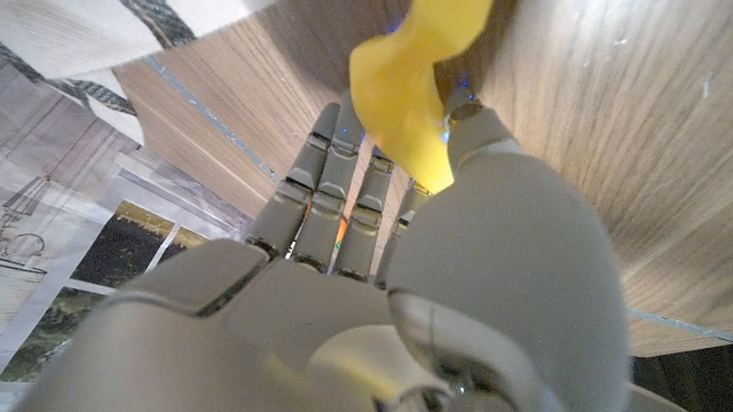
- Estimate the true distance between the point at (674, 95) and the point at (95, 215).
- 58.7 cm
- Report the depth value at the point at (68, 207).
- 35.6 cm
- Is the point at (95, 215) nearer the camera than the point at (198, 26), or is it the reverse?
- the point at (198, 26)
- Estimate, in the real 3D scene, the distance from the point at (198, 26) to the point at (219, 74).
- 2.3 cm
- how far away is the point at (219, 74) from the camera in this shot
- 13.7 cm
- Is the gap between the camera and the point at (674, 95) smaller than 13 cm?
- yes
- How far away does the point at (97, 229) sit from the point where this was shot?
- 38.4 cm
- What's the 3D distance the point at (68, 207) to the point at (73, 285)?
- 10.3 cm
